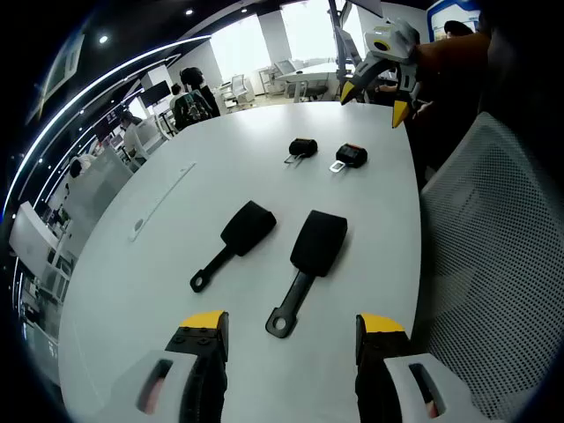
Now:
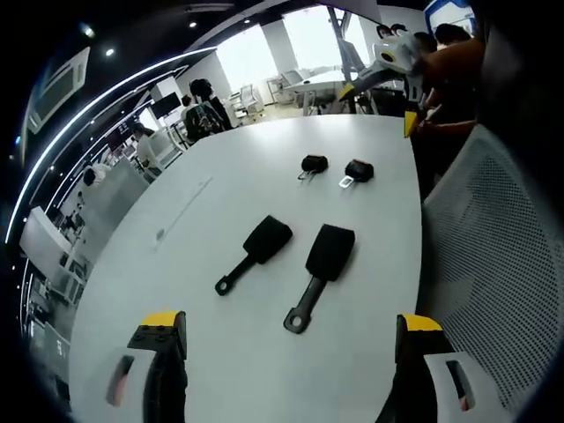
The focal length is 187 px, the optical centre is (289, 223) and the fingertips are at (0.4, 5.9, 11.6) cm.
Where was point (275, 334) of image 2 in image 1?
[256, 338]
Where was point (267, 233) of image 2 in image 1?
[248, 220]
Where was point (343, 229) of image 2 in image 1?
[334, 216]
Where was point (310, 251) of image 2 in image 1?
[296, 241]
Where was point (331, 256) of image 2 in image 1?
[321, 248]
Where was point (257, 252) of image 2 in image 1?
[237, 243]
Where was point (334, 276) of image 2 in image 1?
[323, 270]
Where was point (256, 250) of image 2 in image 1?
[235, 241]
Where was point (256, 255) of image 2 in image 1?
[235, 246]
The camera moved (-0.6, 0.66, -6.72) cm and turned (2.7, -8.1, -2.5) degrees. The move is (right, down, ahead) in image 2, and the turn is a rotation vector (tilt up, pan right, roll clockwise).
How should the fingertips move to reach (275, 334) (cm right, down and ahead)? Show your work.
Match in image 1: (256, 338)
Lens distortion: too large to triangulate
Depth by eye ≈ 21.4 cm
Right of the camera ≈ -1.8 cm
Down from the camera ≈ 14.5 cm
Offset = (right, down, depth) − fingertips = (-1.8, 14.5, 21.4) − (0.4, 5.9, 11.6) = (-2.2, 8.6, 9.8) cm
Would closing now pinch that exact spot? no
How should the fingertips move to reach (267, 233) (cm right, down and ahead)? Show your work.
Match in image 1: (248, 220)
Lens distortion: too large to triangulate
Depth by eye ≈ 29.0 cm
Right of the camera = (x − centre x) × depth / focal length = (267 − 289) × 29.0 / 187 = -3.4 cm
Down from the camera = (y − centre y) × depth / focal length = (233 − 223) × 29.0 / 187 = 1.6 cm
Offset = (right, down, depth) − fingertips = (-3.4, 1.6, 29.0) − (0.4, 5.9, 11.6) = (-3.8, -4.3, 17.4) cm
Would closing now pinch that exact spot? no
